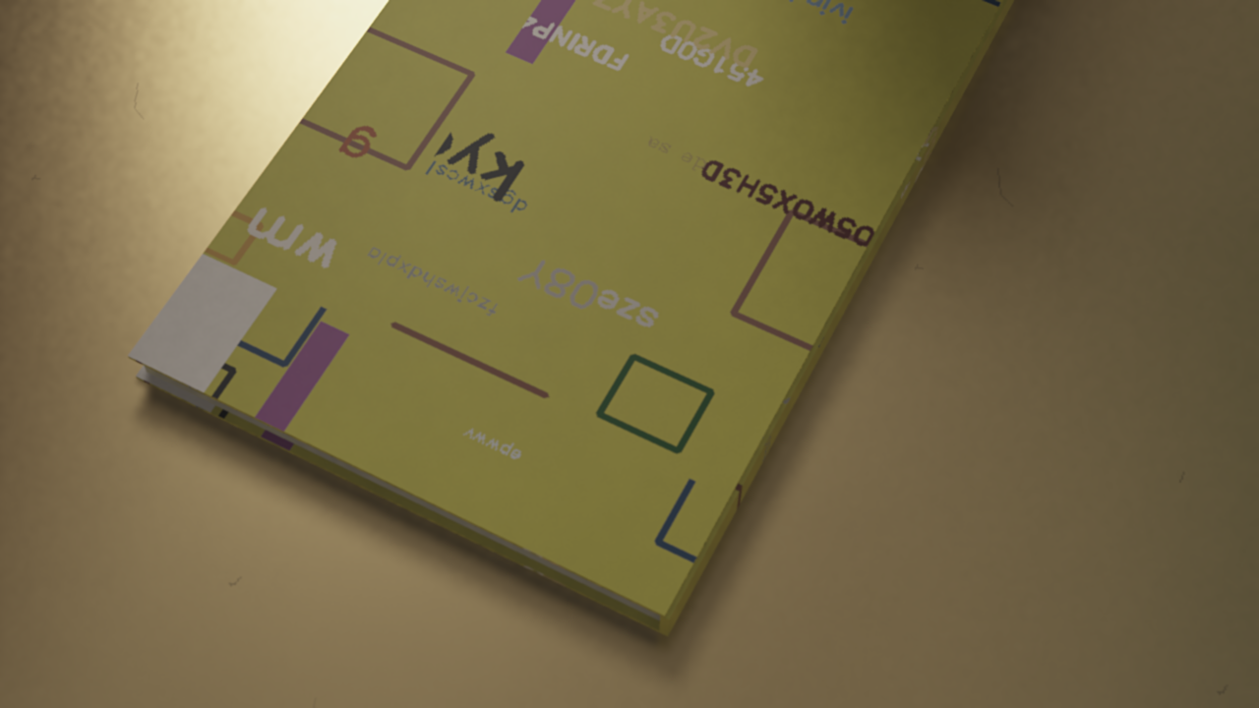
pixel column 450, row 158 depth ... 48.7cm
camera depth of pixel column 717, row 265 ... 47.4cm
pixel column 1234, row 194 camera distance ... 49.7cm
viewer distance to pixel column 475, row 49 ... 50.3cm
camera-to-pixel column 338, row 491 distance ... 45.6cm
